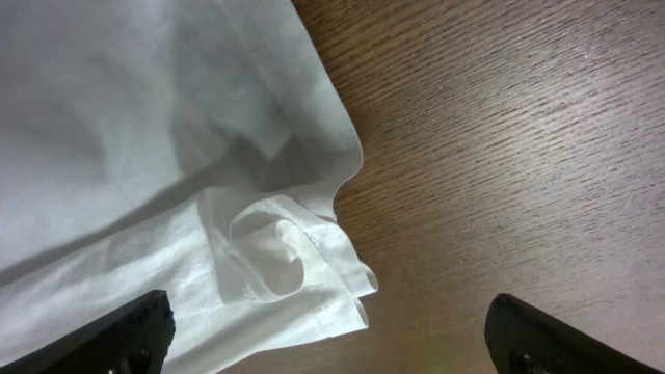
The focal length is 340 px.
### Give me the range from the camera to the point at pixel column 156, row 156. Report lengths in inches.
5.0

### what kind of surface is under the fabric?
brown wood-grain surface

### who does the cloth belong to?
can't tell from the photo

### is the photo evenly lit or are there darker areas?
uneven, darker toward some edges

